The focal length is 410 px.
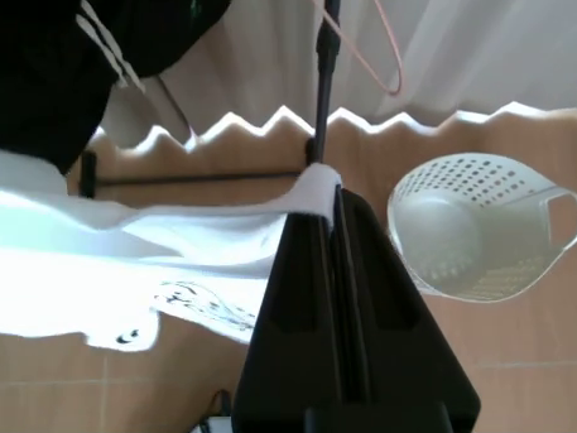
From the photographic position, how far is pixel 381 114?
1.353 meters

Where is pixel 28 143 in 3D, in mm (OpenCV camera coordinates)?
(-363, -102, 575)

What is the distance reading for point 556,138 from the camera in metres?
1.388

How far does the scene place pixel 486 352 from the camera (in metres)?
1.238

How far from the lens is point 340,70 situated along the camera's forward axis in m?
1.107

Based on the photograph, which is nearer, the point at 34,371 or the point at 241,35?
the point at 241,35

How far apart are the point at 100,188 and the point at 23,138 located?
874mm

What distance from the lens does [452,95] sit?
1.226 meters

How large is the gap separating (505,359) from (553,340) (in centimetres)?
16.3

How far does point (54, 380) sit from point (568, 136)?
184.4cm

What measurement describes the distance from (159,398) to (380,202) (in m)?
0.919

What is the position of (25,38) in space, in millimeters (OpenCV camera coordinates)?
(-294, -199, 463)

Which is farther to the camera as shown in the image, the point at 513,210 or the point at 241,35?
the point at 513,210

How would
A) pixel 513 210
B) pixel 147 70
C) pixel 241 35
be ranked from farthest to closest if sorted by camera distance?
pixel 513 210, pixel 241 35, pixel 147 70

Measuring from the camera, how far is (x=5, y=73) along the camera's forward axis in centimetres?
47.3

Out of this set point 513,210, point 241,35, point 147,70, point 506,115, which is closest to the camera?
point 147,70

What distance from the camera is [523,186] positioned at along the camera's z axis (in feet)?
3.542

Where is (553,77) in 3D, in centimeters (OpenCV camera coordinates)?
(73.2, -38.5, 113.0)

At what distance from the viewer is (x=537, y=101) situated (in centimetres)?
127.2

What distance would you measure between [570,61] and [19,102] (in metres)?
1.218

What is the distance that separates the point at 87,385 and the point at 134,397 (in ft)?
0.489

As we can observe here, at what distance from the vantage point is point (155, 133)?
1.430 m
